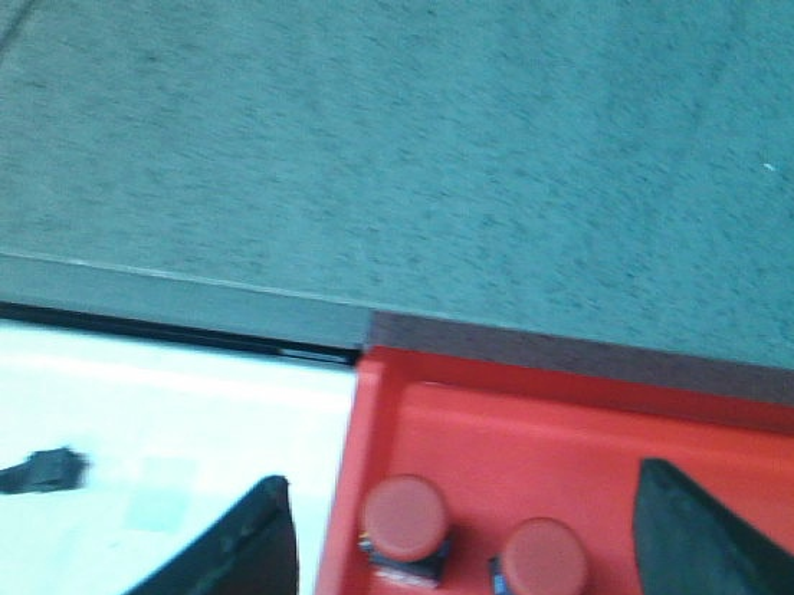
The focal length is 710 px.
> Determine whether the gripper lies to the right or left of the red button near [407, 520] in image coordinates. Format: JSON
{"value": "right"}
> The gripper should line up with the red tray near [515, 441]; which way should it move sideways? Format: JSON
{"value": "right"}
